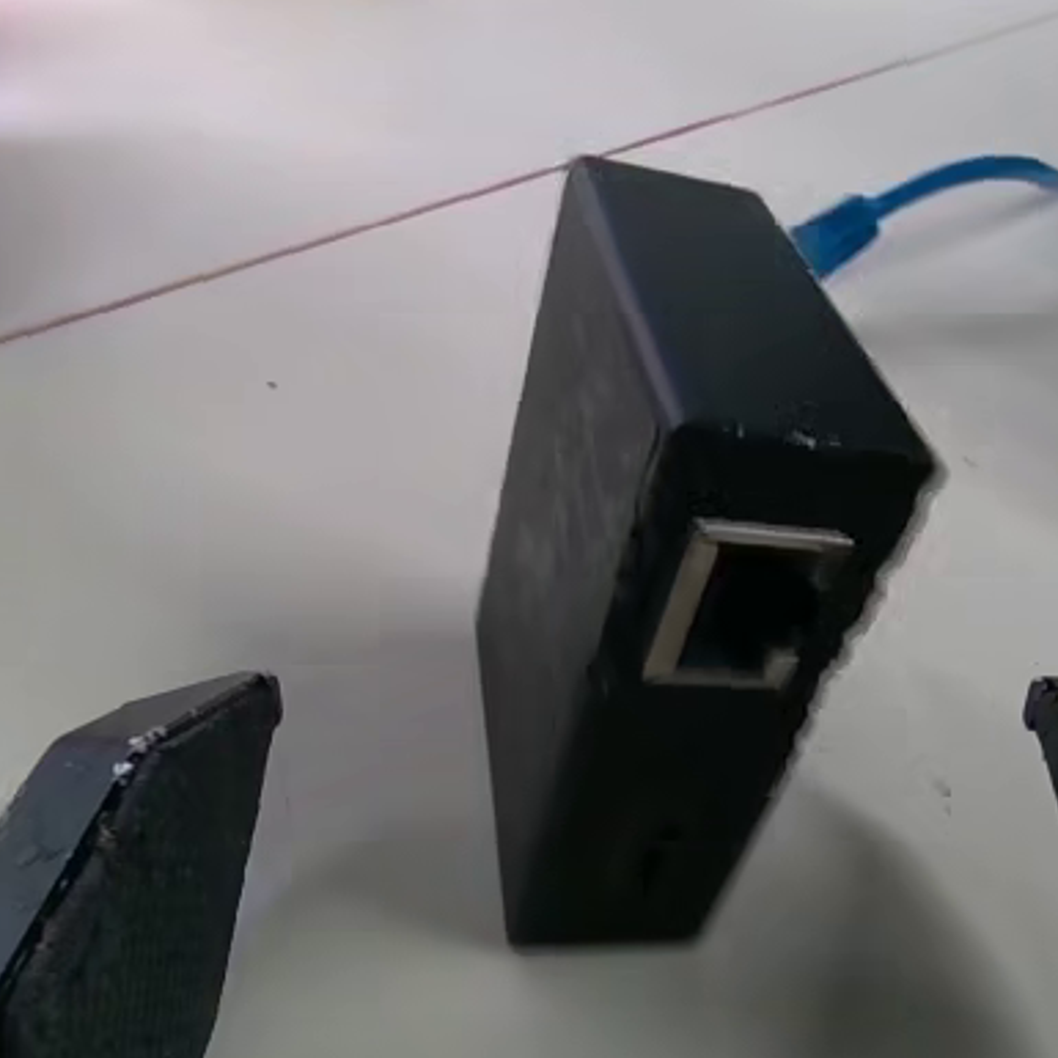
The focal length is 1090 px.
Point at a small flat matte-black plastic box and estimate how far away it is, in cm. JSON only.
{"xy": [680, 553], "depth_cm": 7.6}
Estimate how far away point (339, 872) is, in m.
0.109
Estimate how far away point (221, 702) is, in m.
0.089
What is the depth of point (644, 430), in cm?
7.4
